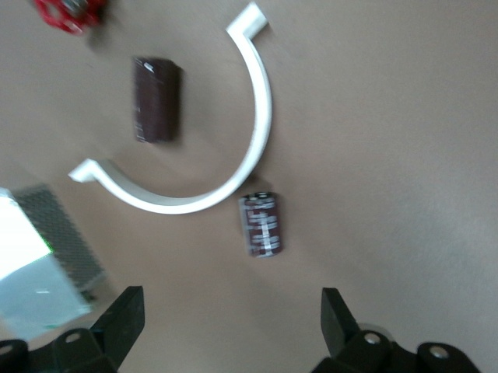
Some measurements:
1. If a scanner read the photo column by column starting from the right, which would it reach first: the dark brown block near (156,99) or the red valve?
the dark brown block
2. If this image were displayed normally, would the red valve show up on the right or left half?
left
3. If someone viewed this photo upside down, would the red valve look higher than the dark brown block near (156,99) to them?
no
4. If the camera had to face the dark brown block near (156,99) squarely, which way would it rotate, right or left?
left
5. Working up from the photo's lower edge, would the red valve be met later than the dark brown block near (156,99)?
yes
